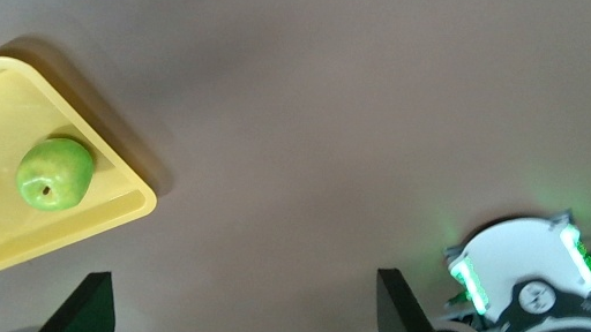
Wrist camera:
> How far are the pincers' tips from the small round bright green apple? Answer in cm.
about 39.4 cm
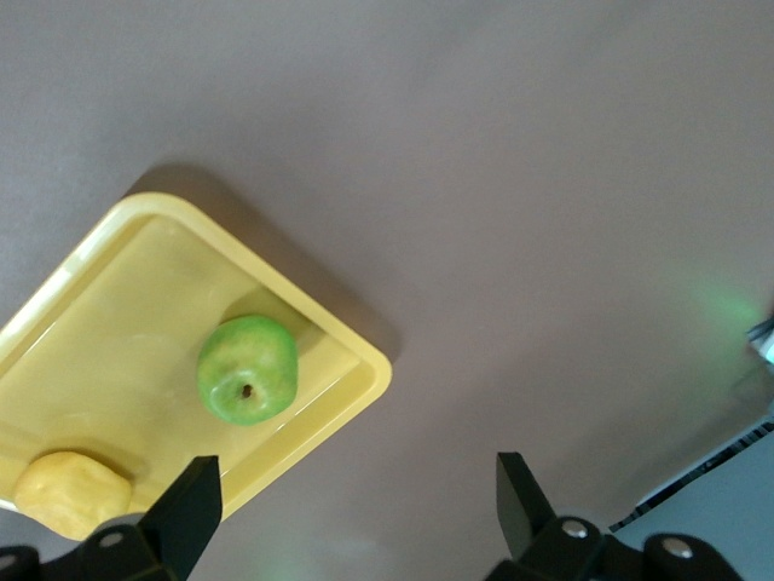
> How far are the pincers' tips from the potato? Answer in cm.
about 36.0 cm
